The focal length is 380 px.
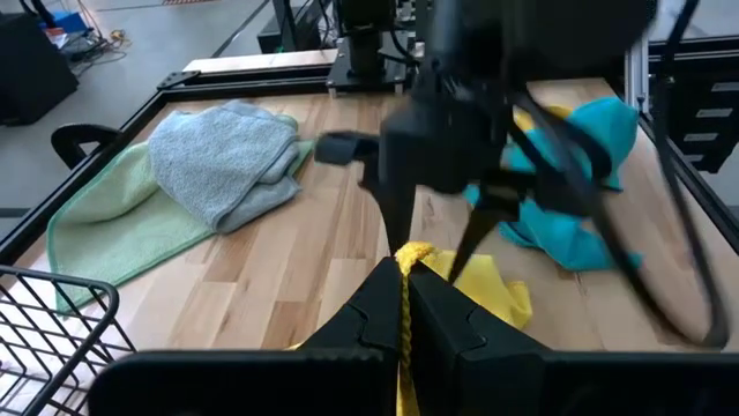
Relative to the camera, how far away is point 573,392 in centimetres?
3.5

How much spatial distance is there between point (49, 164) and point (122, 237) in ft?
8.729

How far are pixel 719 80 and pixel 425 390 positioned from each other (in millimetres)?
724

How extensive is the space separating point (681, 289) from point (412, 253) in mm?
322

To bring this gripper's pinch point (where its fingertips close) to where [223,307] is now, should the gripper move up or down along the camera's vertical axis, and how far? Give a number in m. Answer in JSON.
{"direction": "down", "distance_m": 0.070}

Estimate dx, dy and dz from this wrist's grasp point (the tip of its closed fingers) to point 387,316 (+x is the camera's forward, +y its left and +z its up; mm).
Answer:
(-41, 7, 0)

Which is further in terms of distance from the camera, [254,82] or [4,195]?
[4,195]

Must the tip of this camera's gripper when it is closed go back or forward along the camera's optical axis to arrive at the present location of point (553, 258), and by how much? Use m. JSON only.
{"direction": "forward", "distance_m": 0.221}

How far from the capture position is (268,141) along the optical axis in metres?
0.480

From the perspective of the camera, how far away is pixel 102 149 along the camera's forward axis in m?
0.546

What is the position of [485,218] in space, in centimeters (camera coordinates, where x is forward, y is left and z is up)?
(24.6, -7.4, -0.5)

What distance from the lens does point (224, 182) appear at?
0.432 meters

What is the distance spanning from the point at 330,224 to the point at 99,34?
4.926 meters

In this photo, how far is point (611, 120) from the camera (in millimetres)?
374

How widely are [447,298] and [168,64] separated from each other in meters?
4.011

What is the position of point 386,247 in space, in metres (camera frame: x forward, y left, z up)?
(0.375, -0.014, -0.036)

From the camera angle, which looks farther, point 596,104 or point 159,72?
point 159,72

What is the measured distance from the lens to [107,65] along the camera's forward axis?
353.1 cm

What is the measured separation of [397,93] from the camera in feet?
1.956

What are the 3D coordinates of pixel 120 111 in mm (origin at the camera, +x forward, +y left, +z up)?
(2797, 1902, 757)

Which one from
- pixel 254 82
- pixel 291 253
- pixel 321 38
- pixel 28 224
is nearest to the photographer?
pixel 291 253

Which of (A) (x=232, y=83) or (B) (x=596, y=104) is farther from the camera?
(A) (x=232, y=83)

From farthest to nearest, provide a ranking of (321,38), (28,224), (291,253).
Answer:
(321,38)
(28,224)
(291,253)

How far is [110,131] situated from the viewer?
555 mm

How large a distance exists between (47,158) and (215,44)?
1818mm

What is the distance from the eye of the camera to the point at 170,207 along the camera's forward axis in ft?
1.466

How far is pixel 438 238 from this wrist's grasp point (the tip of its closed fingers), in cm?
27.2
